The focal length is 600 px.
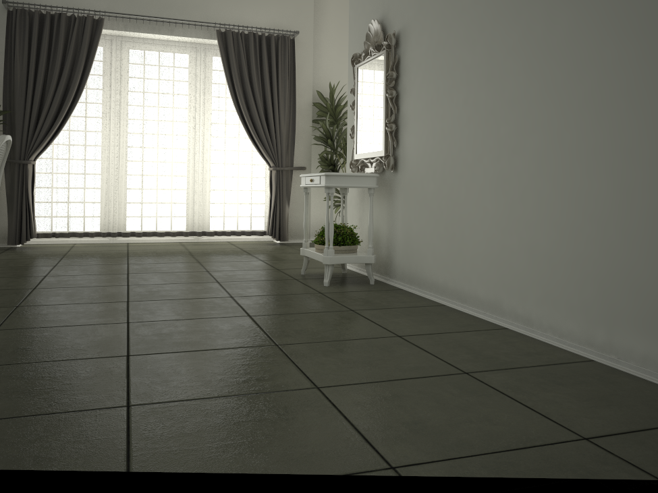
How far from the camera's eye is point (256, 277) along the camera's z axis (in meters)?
4.62

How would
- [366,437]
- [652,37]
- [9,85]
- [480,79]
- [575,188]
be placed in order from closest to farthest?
1. [366,437]
2. [652,37]
3. [575,188]
4. [480,79]
5. [9,85]

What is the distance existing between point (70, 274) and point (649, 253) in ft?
13.2

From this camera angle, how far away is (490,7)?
311 centimetres

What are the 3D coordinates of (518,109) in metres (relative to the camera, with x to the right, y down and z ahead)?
(0.95, -0.68, 2.92)

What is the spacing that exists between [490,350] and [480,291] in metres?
0.73

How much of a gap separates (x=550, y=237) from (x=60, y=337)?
2.27 m

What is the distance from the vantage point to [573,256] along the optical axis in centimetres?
261

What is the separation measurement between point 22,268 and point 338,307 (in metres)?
2.97

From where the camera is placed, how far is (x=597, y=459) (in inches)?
62.3

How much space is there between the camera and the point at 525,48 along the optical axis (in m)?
2.85

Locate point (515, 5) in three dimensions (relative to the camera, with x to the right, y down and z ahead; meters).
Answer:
(0.95, -1.22, 2.90)

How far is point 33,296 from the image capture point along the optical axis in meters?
3.71

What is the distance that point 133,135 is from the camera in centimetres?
684

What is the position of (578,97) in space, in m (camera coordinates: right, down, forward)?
(1.08, -0.65, 2.53)

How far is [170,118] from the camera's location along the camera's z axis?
7.02 meters

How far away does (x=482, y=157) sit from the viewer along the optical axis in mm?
3237

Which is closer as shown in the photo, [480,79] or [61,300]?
[480,79]

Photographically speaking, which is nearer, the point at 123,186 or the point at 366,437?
the point at 366,437

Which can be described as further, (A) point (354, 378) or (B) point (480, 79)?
(B) point (480, 79)

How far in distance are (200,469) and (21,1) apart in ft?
21.8

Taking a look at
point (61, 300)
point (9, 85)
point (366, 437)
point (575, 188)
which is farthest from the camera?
point (9, 85)

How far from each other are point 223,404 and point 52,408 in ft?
1.69
